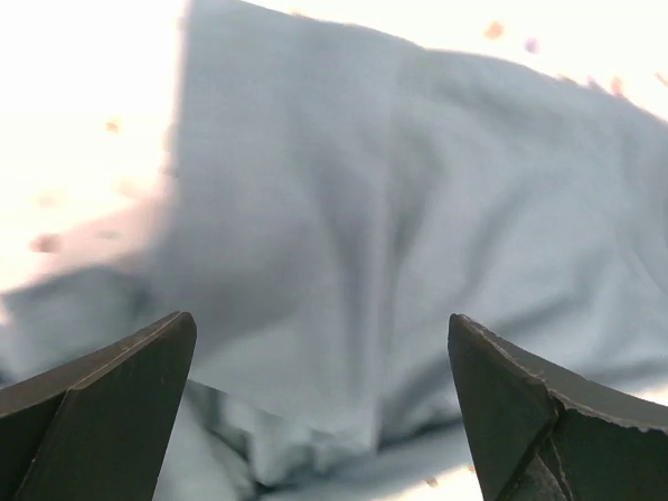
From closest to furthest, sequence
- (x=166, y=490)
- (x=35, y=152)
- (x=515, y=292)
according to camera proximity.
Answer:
(x=35, y=152), (x=166, y=490), (x=515, y=292)

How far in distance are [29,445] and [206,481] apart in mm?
224

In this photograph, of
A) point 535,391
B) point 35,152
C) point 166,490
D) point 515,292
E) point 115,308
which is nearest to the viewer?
point 535,391

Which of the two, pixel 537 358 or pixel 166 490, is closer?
pixel 537 358

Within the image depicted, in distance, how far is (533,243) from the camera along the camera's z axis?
279 millimetres

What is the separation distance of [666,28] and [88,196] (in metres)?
0.351

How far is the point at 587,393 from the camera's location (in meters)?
0.080

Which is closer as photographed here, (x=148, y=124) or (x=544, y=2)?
(x=148, y=124)

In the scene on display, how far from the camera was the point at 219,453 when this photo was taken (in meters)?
0.262

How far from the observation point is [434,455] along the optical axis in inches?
11.82

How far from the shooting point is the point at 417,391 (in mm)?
285

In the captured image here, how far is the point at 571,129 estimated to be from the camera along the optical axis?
26.7 centimetres

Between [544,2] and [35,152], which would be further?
[544,2]

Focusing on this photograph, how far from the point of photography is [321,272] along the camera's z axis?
0.822ft

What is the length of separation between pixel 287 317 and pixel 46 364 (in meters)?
0.126

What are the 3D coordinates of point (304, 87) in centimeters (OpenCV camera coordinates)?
(-1.5, -8.4, 22.5)

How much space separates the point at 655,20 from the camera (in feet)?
0.865

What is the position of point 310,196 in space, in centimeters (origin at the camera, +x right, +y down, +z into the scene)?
(-1.3, -3.0, 23.8)

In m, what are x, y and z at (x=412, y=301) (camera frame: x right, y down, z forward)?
(0.048, 0.031, 0.269)

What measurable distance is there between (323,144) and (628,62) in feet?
0.664

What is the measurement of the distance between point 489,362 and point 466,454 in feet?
0.787

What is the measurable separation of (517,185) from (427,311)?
0.095 m

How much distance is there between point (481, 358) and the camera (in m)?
0.113
